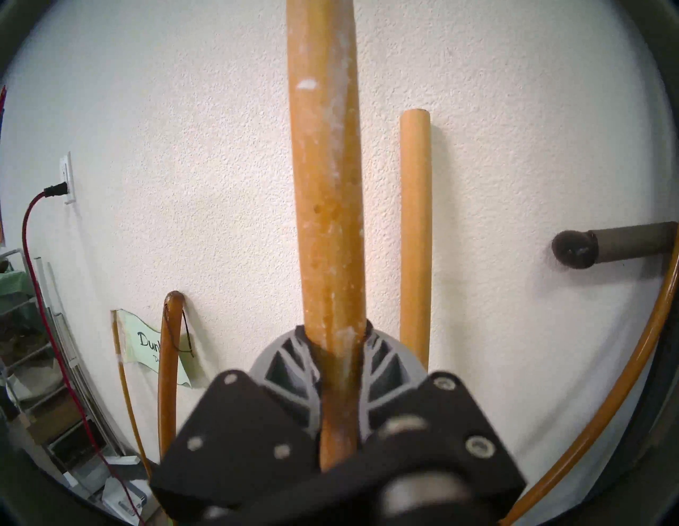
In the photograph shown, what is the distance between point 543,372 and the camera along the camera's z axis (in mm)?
290

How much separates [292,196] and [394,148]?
0.443ft

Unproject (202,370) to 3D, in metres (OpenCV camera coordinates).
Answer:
(-0.259, 0.219, 0.473)

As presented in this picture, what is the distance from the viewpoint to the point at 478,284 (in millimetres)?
289

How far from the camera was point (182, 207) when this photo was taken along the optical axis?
38.3 cm

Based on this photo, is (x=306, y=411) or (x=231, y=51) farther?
(x=231, y=51)

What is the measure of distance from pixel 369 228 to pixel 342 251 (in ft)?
0.738

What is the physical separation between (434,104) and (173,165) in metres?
0.369

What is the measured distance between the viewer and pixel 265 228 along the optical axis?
0.350 m

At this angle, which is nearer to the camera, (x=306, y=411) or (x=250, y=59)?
(x=306, y=411)

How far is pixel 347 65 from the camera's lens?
8.1cm

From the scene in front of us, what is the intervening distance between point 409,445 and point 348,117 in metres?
0.093

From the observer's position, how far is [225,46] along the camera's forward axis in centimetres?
29.5

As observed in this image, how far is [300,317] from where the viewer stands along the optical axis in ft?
1.221

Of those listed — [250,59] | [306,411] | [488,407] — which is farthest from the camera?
[488,407]

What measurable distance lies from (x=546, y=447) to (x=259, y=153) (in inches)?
23.97

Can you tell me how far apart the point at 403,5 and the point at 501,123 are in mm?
166

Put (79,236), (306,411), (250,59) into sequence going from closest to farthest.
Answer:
(306,411) → (250,59) → (79,236)

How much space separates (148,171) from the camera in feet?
1.262

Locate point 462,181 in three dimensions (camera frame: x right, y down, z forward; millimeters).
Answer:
(135, -82, 266)

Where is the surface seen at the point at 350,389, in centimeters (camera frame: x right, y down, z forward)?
(0.6, 5.1, 9.8)

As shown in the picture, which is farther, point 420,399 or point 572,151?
point 572,151

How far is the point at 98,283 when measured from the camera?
0.521m
